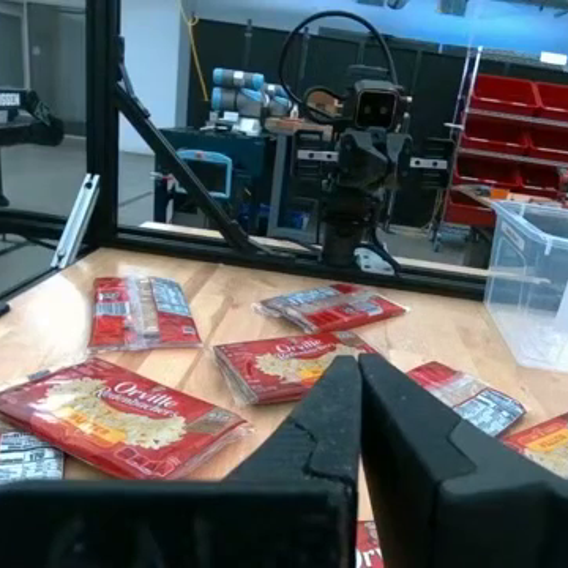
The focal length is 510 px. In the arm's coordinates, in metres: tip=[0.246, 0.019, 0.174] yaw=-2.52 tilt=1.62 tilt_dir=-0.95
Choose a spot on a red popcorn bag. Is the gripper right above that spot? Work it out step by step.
Red popcorn bag: pixel (120, 420)
Spot straight below the gripper: below the picture
Gap right in the picture: about -0.118 m
Gap up in the picture: about 0.211 m
Picture right, in the arm's axes = (cos(yaw), sin(yaw)) = (cos(-2.52), sin(-2.52)) = (-0.813, -0.582)
Picture up, in the arm's axes = (-sin(yaw), cos(yaw)) = (0.582, -0.813)
Move = gap right * picture right + gap up * picture up = -0.118 * (-0.813, -0.582) + 0.211 * (0.582, -0.813) = (0.219, -0.103) m
New position = tip + move = (0.246, 0.019) + (0.219, -0.103) = (0.465, -0.084) m
Distance to move = sqrt(0.219^2 + (-0.103)^2) = 0.242 m
Lined up (within 0.02 m)? 0.242 >= 0.02, so no
